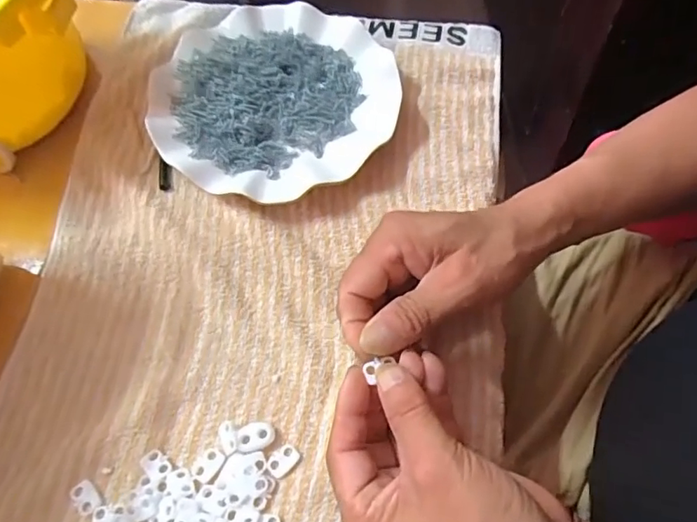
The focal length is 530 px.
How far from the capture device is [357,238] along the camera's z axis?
369 millimetres

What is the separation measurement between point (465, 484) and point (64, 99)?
389mm

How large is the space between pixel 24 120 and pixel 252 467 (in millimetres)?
294

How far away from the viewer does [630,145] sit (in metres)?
0.324

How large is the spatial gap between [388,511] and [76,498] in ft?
0.603

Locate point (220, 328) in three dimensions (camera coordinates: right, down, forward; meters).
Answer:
(-0.081, 0.044, 0.346)

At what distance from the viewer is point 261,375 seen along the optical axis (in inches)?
12.99

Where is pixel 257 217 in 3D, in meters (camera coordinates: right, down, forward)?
(-0.062, -0.029, 0.374)

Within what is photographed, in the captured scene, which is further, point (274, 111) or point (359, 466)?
point (274, 111)

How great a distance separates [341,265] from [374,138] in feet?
0.323

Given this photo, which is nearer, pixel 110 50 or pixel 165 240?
pixel 165 240

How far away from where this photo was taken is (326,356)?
331 mm

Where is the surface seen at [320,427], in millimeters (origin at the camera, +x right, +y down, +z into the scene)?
(-16, 99, 311)

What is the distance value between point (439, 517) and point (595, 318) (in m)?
0.243

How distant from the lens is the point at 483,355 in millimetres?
324

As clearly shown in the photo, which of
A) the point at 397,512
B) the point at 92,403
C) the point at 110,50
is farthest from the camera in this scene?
the point at 110,50

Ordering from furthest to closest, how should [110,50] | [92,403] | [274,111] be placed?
[110,50] → [274,111] → [92,403]

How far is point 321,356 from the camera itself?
12.99 inches

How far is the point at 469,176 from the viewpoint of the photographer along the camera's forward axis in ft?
1.257

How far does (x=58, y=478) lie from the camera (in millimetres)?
308

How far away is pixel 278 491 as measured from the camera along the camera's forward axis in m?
0.295

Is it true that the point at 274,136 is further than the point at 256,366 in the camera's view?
Yes

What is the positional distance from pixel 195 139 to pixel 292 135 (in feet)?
0.225
